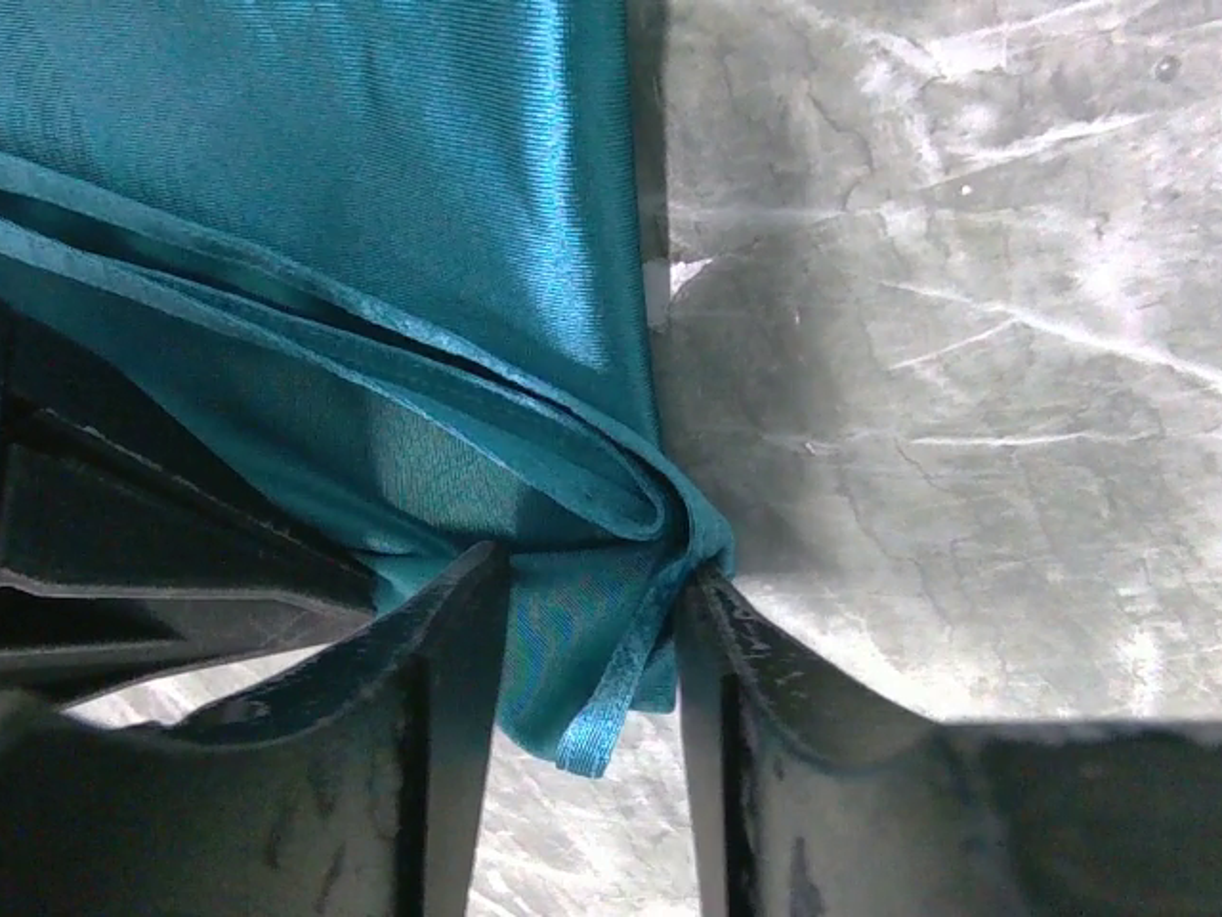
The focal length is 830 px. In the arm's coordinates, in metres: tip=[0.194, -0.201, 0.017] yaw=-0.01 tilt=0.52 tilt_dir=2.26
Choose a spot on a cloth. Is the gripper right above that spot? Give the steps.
Cloth: pixel (363, 151)
Spot straight below the gripper: (588, 560)
Gap right in the image: about -0.040 m
Gap up in the image: about 0.068 m
Image right, in the arm's axes = (cos(yaw), sin(yaw)) = (cos(-0.01), sin(-0.01)) = (1.000, -0.010)
Image up, in the arm's axes = (-sin(yaw), cos(yaw)) = (0.010, 1.000)
Move = gap right * image right + gap up * image up = -0.040 * (1.000, -0.010) + 0.068 * (0.010, 1.000) = (-0.039, 0.068) m
New position = tip + move = (0.194, -0.201) + (-0.039, 0.068) = (0.155, -0.133) m
Length of the move = sqrt((-0.039)^2 + 0.068^2) = 0.078 m
Lined up (within 0.02 m)? 0.078 >= 0.02, so no
